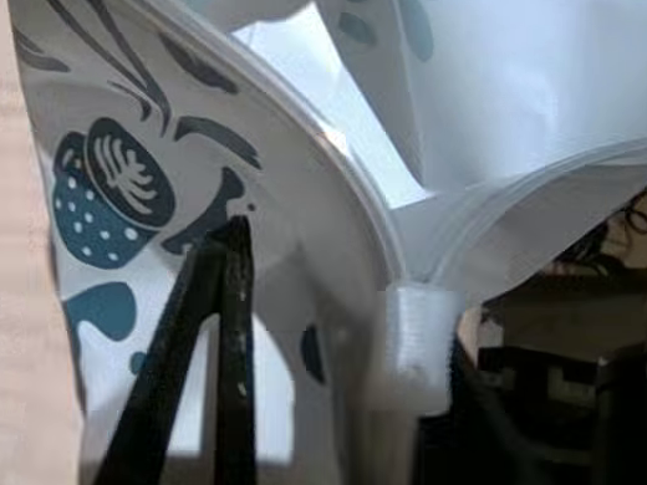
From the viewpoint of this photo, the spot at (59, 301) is 0.217 m away.
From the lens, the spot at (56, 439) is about 0.204 m away.
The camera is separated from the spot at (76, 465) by 0.203 m.
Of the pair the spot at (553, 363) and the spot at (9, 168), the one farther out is the spot at (553, 363).
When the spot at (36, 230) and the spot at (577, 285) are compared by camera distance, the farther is the spot at (577, 285).
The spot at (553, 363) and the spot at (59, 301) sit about 0.709 m from each other.
